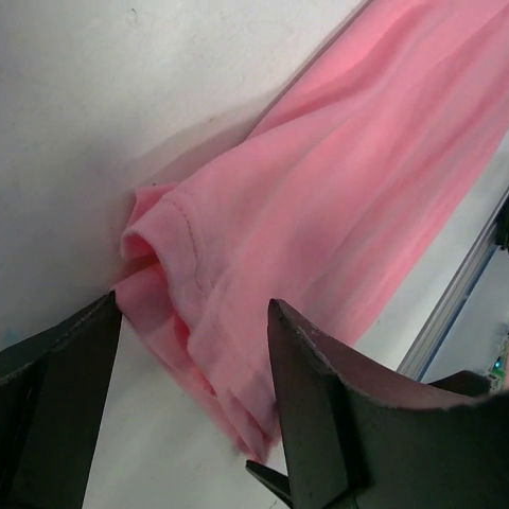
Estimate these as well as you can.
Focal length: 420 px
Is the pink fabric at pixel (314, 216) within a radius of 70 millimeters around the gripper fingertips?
no
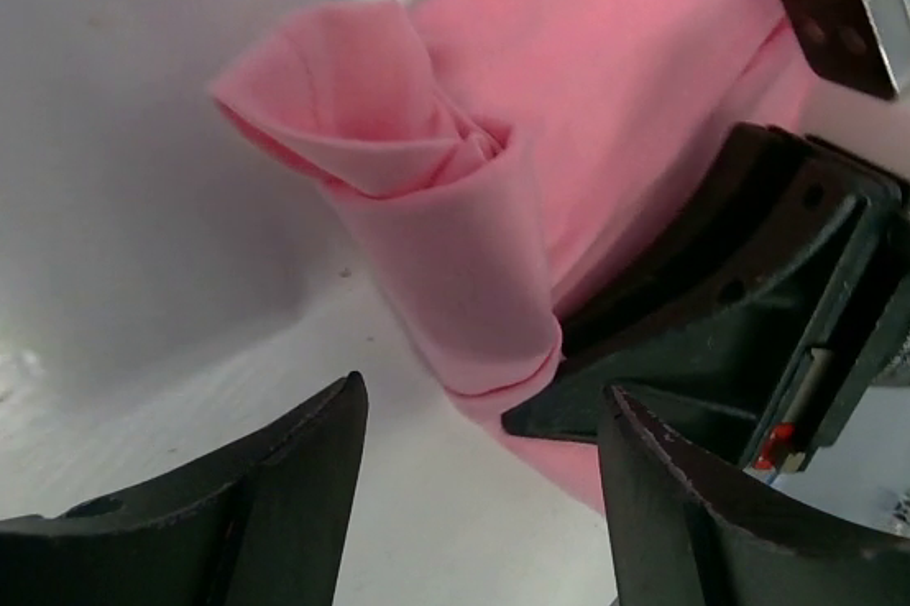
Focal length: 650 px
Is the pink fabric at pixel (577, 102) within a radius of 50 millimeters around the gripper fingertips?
no
